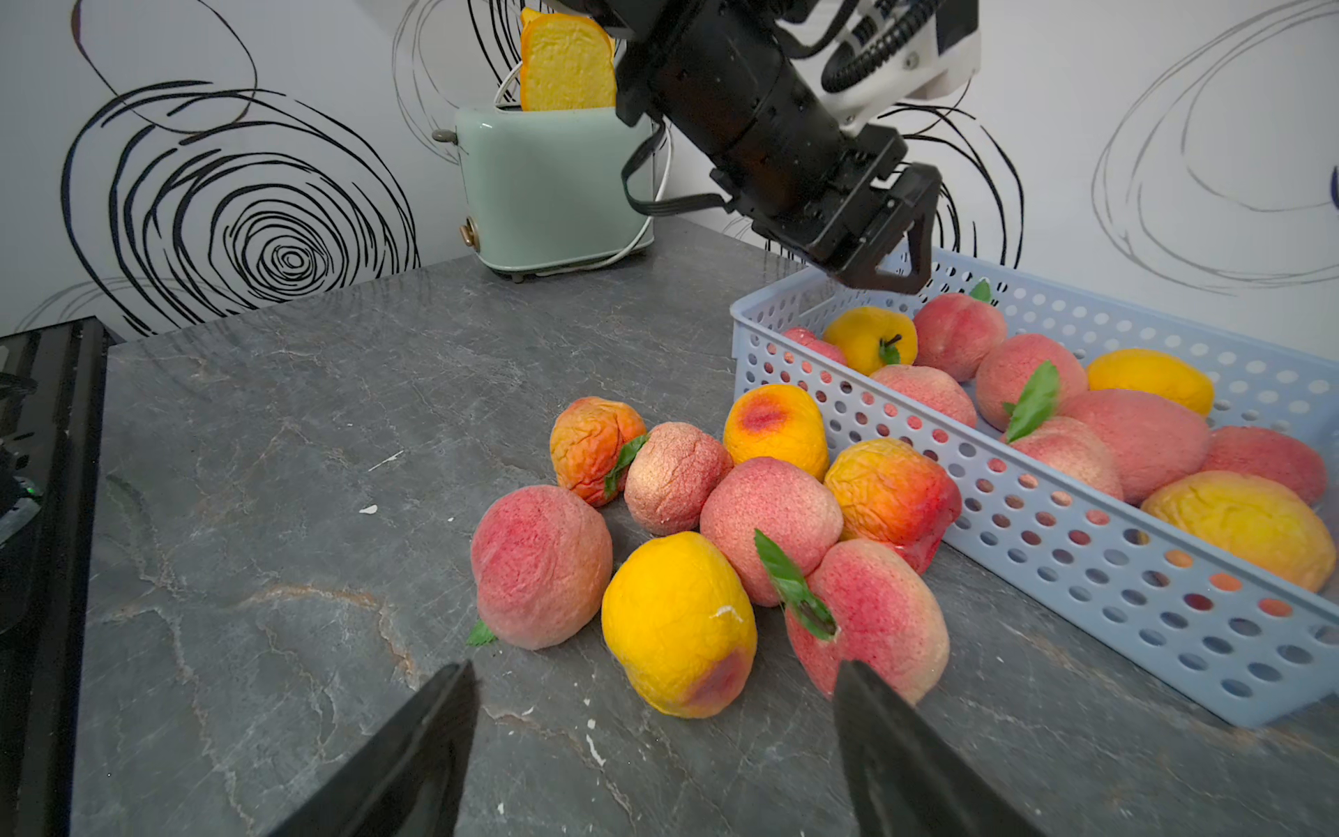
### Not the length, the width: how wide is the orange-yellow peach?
approximately 0.058 m

